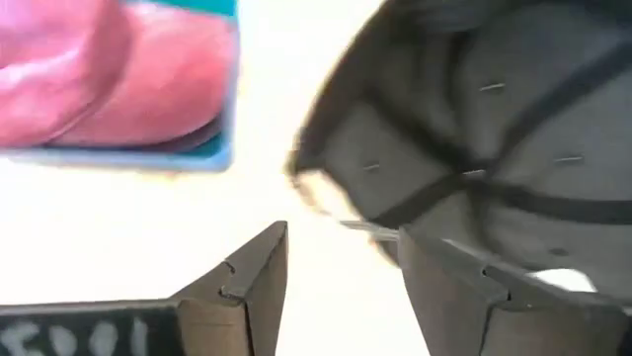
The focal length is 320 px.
Of the two, the surface at (180, 53) and the surface at (234, 152), the one nearest the camera is the surface at (180, 53).
The depth at the surface at (196, 183) is 0.302 m.
The camera sees the surface at (33, 166) at a depth of 0.294 m.
distance from the surface at (196, 183) to the surface at (18, 60) is roughly 0.154 m
distance from the surface at (413, 276) to the surface at (180, 53) is roughly 0.255 m
The camera's distance to the surface at (18, 60) comes out to 0.230 m.
